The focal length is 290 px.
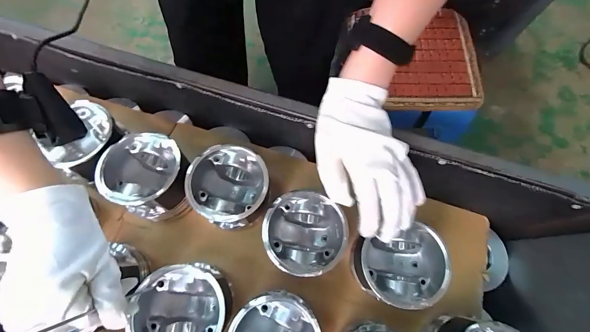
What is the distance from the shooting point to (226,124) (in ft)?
1.79

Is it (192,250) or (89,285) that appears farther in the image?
(192,250)

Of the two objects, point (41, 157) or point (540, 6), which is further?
point (540, 6)

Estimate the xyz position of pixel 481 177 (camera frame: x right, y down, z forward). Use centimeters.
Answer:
(29.5, 1.8, 45.1)

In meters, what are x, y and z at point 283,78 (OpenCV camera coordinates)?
(-0.024, -0.189, 0.621)

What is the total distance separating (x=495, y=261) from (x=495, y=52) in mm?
755

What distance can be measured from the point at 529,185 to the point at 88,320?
462 mm

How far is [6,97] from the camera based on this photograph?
243 mm

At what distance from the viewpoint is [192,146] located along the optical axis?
53.0 cm

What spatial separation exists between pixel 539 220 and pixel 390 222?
258mm

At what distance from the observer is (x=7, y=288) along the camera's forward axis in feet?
0.83

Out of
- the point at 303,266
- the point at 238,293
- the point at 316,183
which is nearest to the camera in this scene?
the point at 303,266

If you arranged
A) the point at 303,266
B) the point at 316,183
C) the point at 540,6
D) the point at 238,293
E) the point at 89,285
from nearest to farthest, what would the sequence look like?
the point at 89,285
the point at 303,266
the point at 238,293
the point at 316,183
the point at 540,6

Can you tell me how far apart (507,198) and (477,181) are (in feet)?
0.16

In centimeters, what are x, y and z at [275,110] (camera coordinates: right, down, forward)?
(-2.5, -7.2, 37.0)

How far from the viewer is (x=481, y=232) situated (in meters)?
0.47

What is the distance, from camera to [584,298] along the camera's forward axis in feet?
1.20

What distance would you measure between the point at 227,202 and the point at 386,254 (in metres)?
0.25

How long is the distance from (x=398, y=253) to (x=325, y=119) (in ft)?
0.80

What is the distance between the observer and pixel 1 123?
0.23 metres

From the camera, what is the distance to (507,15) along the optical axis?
864 mm

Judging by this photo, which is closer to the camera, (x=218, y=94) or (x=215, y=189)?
(x=218, y=94)

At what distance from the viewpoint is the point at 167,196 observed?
1.316 ft
